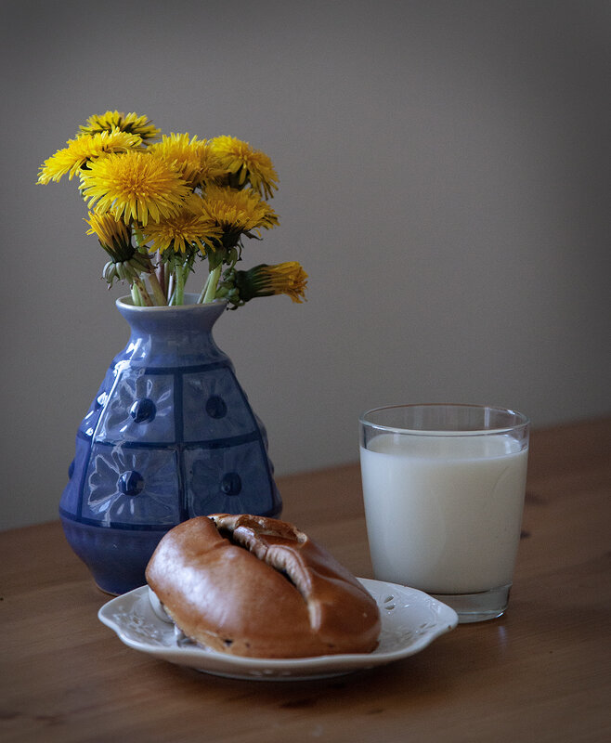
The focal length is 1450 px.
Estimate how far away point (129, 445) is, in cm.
75.3
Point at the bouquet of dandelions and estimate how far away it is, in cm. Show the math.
Pixel: (175, 209)
Edge pixels: (68, 142), (304, 291)
Apparent span = √((304 - 68)² + (291 - 142)²) = 279 px
Actual span ≈ 14.4 cm
Distance = focal length × actual span / apparent span = 1450 × 14.4 / 279 = 74.8 cm
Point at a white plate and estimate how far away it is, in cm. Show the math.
Pixel: (393, 645)
Edge pixels: (103, 622), (457, 622)
Apparent span = 457 - 103 = 354 px
Actual span ≈ 16.3 cm
Distance = focal length × actual span / apparent span = 1450 × 16.3 / 354 = 66.8 cm
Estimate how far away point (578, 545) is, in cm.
84.3
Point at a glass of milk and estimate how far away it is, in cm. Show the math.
Pixel: (445, 501)
Edge pixels: (426, 406), (469, 621)
Apparent span = √((469 - 426)² + (621 - 406)²) = 219 px
Actual span ≈ 10.9 cm
Distance = focal length × actual span / apparent span = 1450 × 10.9 / 219 = 72.2 cm
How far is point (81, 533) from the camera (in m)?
0.76
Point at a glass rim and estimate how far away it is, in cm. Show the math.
Pixel: (444, 432)
Edge pixels: (358, 419), (529, 421)
Apparent span = √((529 - 358)² + (421 - 419)²) = 171 px
Actual span ≈ 8.6 cm
Distance = focal length × actual span / apparent span = 1450 × 8.6 / 171 = 72.9 cm
